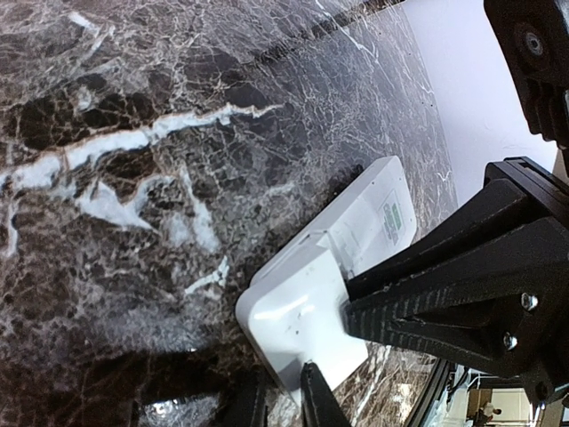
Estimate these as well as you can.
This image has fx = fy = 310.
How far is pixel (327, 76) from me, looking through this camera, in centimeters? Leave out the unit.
16.8
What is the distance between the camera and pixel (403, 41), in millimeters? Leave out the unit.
420
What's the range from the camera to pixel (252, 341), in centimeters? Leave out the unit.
8.8
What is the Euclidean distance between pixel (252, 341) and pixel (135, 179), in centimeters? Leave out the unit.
5.8
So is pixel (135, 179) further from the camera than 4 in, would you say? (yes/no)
no
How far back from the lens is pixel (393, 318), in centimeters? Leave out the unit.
9.4
